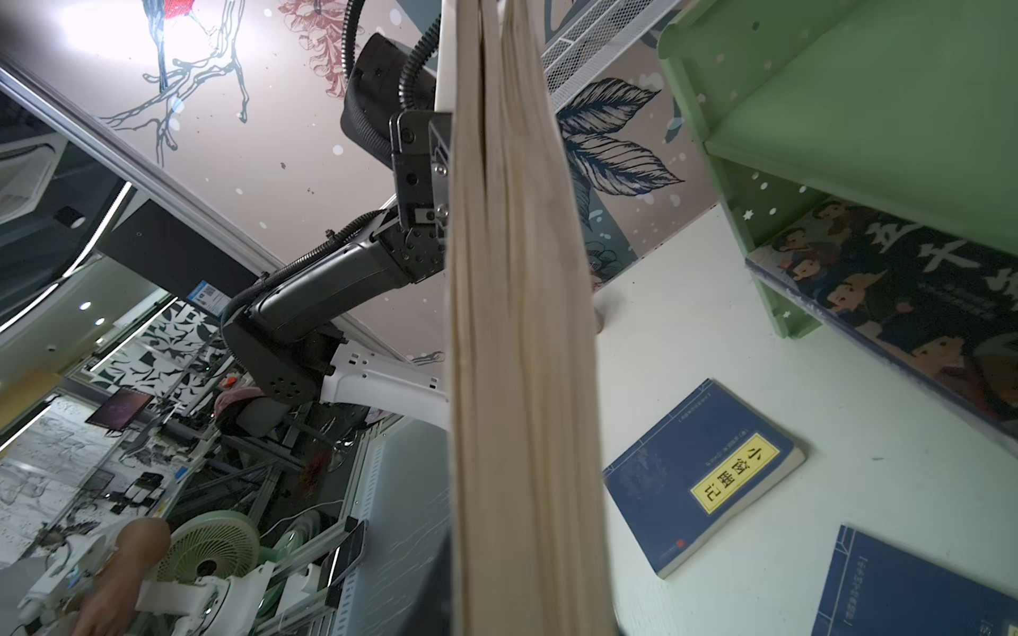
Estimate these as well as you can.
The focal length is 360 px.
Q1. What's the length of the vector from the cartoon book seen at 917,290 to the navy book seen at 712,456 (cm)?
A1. 23.1 cm.

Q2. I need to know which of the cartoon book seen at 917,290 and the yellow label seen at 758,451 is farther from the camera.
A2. The yellow label.

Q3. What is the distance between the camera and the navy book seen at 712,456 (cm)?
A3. 39.8 cm.

